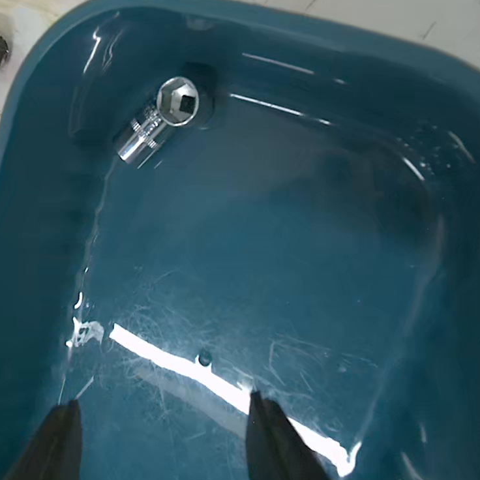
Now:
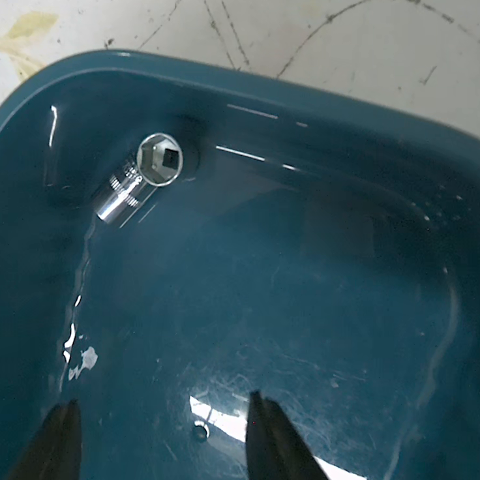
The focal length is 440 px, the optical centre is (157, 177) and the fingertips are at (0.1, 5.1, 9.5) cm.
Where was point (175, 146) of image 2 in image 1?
[191, 91]
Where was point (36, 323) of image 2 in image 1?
[57, 260]
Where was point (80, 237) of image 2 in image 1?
[100, 178]
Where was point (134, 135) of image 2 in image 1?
[153, 82]
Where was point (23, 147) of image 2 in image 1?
[54, 82]
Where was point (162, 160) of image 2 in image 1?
[179, 105]
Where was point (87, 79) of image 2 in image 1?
[117, 16]
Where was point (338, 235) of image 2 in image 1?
[338, 177]
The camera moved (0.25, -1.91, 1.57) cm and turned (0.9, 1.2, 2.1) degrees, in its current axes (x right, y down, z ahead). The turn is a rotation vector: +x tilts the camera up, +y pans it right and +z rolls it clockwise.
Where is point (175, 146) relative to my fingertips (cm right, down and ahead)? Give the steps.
Same point in image 1: (191, 91)
Lens distortion: small, but non-square pixels can throw off triangulation
Depth ≈ 15.6 cm
Right of the camera = (x - centre x) · depth / focal length = (175 - 157) · 15.6 / 440 = 0.6 cm
Down from the camera = (y - centre y) · depth / focal length = (146 - 177) · 15.6 / 440 = -1.1 cm
From the fingertips = (right, down, depth) - fingertips = (0.6, -1.1, 15.6) - (0.1, 5.1, 9.5) = (0.5, -6.2, 6.1) cm
Between the fingers? no
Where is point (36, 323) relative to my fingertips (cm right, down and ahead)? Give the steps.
Same point in image 1: (57, 260)
Lens distortion: small, but non-square pixels can throw off triangulation
Depth ≈ 18.5 cm
Right of the camera ≈ -5.1 cm
Down from the camera ≈ 5.7 cm
From the fingertips = (right, down, depth) - fingertips = (-5.1, 5.7, 18.5) - (0.1, 5.1, 9.5) = (-5.2, 0.6, 9.0) cm
Between the fingers? no
